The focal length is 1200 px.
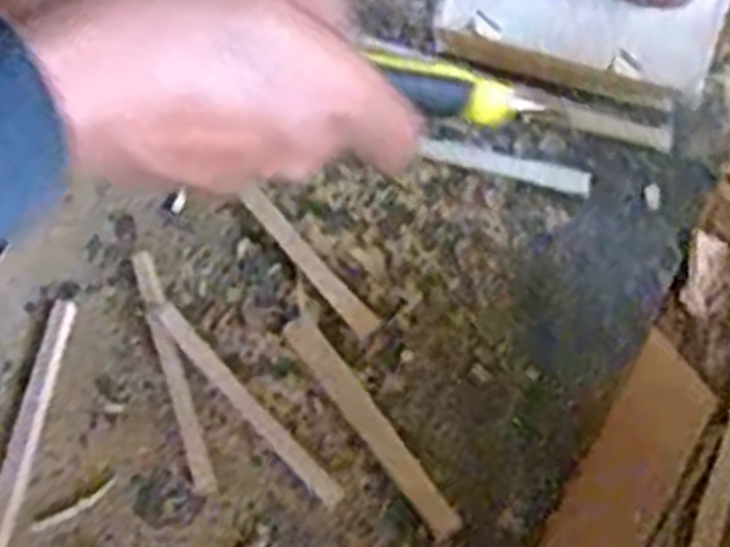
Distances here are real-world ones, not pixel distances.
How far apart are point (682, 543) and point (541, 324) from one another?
0.089 metres

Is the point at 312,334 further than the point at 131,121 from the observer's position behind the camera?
Yes

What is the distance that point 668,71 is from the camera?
42.5 cm

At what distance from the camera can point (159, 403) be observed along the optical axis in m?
0.415

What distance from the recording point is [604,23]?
1.402 ft

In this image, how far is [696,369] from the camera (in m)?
0.430

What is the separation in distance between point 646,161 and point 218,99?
0.202 meters

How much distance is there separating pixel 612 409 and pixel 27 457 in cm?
20.4

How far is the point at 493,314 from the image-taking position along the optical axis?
0.432 metres

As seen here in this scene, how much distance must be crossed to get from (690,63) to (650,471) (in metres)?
0.143

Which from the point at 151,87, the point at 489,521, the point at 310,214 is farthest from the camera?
the point at 310,214

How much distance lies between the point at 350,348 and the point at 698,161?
153mm

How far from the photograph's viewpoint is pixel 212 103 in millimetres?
317

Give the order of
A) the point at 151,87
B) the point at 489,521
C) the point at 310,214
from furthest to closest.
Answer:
the point at 310,214 > the point at 489,521 > the point at 151,87

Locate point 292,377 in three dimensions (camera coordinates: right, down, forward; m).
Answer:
(-0.026, 0.036, 0.420)

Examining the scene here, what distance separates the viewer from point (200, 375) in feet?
1.369

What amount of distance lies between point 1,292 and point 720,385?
0.854 ft

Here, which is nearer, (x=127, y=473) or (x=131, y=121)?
(x=131, y=121)

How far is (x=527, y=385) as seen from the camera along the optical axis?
424 mm

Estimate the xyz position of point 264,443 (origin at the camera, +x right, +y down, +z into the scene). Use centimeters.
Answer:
(-3.5, 5.8, 41.0)

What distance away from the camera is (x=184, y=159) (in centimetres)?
32.3

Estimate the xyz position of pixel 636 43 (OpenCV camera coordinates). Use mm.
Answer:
(96, -81, 424)
